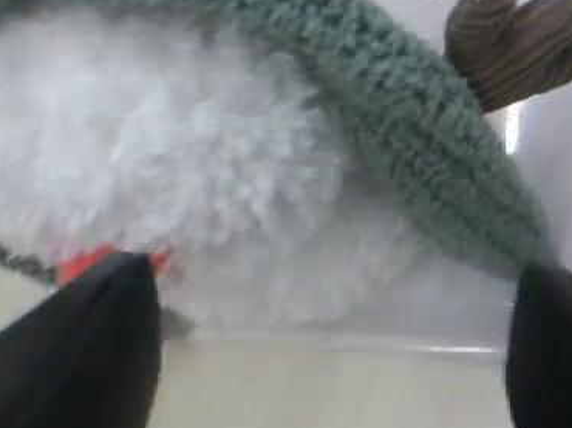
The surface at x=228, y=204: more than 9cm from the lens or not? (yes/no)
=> yes
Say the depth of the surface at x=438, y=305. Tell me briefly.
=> Roughly 29cm.
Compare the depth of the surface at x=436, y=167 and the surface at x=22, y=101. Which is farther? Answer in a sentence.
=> The surface at x=436, y=167 is deeper.
